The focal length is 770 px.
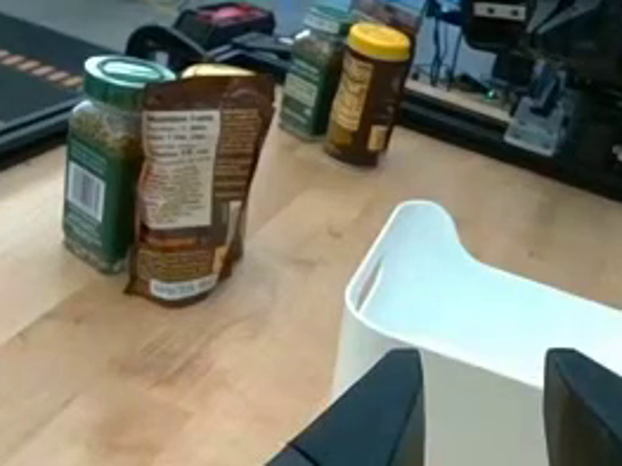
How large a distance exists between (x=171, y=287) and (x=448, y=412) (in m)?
0.177

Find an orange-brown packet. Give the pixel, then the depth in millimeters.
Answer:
[199,188], 400 millimeters

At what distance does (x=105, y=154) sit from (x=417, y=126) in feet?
1.395

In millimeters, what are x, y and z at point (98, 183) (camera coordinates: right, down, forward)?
(-106, -25, 406)

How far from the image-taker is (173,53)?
729 mm

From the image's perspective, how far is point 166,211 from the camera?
15.55 inches

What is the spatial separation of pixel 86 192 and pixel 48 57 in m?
2.915

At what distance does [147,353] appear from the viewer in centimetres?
37.8

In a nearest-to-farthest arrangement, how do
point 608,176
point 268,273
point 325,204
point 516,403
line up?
point 516,403
point 268,273
point 325,204
point 608,176

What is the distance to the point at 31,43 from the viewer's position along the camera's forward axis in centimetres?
321.5

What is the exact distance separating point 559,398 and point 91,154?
0.346m

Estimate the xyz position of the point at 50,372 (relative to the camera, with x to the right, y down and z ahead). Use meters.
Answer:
(-0.113, 0.062, 0.354)

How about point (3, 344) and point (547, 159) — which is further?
point (547, 159)

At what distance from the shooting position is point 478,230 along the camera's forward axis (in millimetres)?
580

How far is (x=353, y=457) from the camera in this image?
72mm

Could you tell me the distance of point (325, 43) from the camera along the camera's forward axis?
2.080 ft

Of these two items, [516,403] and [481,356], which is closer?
[516,403]

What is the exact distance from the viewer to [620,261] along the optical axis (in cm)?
58.7
